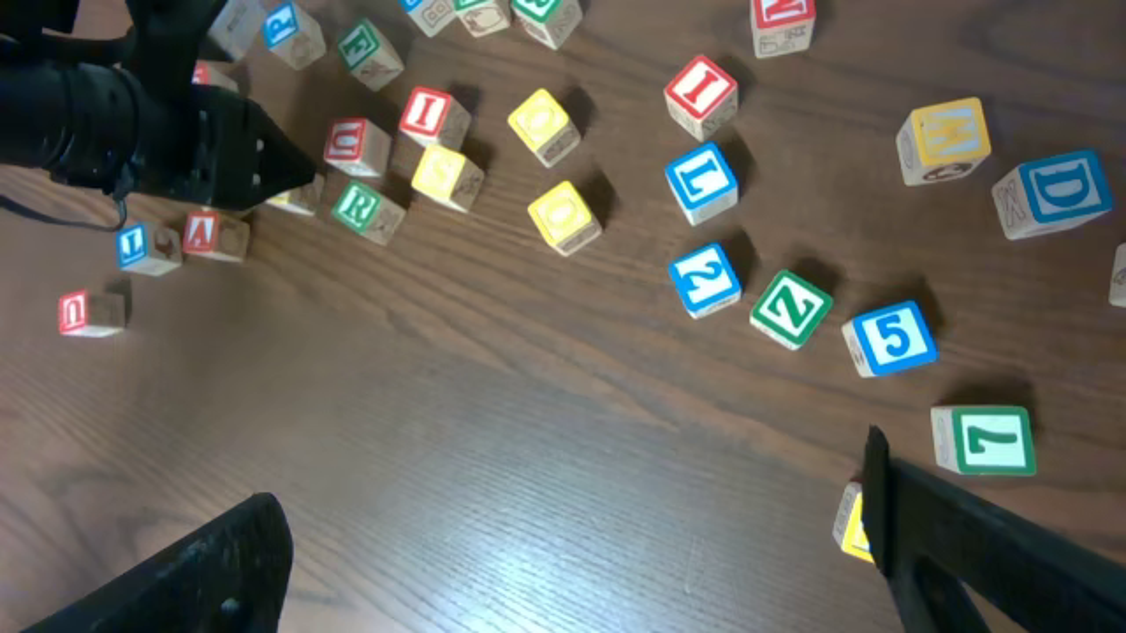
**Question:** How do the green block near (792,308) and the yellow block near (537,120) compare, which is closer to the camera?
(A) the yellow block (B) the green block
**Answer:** B

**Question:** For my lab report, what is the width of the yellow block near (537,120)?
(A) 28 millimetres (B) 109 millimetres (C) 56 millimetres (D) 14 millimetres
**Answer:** A

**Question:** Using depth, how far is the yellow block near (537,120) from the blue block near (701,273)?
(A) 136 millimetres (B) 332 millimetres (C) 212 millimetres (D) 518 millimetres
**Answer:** A

